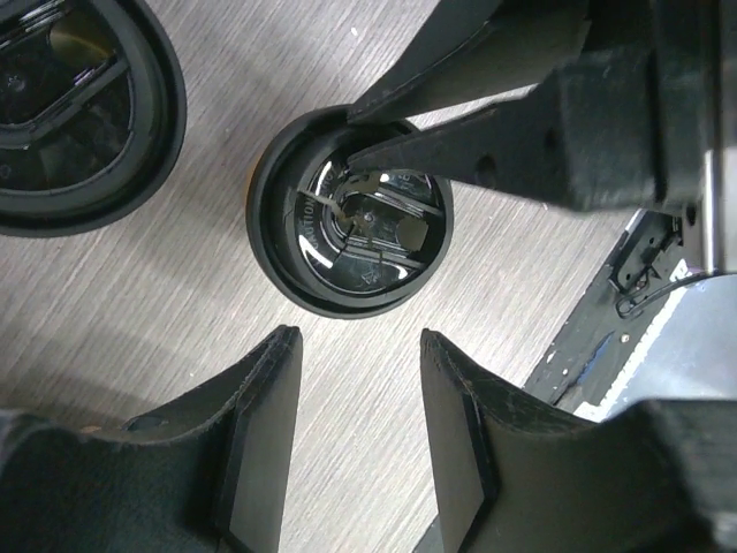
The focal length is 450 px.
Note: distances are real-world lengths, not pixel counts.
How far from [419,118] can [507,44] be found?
7.47 inches

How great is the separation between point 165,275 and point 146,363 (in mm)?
52

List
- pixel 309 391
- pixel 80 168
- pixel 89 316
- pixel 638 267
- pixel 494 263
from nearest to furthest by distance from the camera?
pixel 80 168 → pixel 89 316 → pixel 309 391 → pixel 494 263 → pixel 638 267

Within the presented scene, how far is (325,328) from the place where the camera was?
297 mm

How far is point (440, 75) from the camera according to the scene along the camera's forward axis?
0.12m

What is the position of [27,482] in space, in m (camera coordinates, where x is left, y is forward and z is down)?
(0.026, 0.034, 0.015)

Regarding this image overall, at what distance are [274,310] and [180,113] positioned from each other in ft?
0.49

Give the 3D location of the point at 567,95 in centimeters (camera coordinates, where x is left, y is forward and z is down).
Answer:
(-2.8, 6.4, -2.6)

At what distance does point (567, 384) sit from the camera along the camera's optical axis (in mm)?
420

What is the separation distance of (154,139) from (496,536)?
0.14 meters

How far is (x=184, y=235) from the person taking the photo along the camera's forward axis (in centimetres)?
24.6

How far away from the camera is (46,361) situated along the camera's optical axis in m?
0.23

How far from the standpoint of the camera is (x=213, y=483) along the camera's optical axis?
6.4 centimetres

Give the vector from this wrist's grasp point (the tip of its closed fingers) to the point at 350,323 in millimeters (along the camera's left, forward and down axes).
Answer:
(9, 155, 11)

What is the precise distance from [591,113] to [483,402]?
2.04 inches

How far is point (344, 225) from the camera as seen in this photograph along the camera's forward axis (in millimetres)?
176

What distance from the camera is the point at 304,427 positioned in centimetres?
30.9

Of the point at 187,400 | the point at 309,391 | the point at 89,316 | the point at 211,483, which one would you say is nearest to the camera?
the point at 211,483

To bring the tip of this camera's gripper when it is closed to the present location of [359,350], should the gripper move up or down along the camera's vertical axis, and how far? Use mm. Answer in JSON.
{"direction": "down", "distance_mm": 31}

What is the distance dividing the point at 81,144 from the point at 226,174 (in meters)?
0.12

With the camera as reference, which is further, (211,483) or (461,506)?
(461,506)

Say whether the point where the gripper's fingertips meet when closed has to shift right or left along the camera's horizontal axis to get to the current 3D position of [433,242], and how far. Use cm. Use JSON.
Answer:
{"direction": "right", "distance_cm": 3.1}

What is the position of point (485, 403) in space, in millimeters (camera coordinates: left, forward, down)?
(-21, 83, 23)

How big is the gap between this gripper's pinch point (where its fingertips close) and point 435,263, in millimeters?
63

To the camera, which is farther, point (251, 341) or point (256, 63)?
point (251, 341)

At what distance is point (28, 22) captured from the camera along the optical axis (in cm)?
12.0
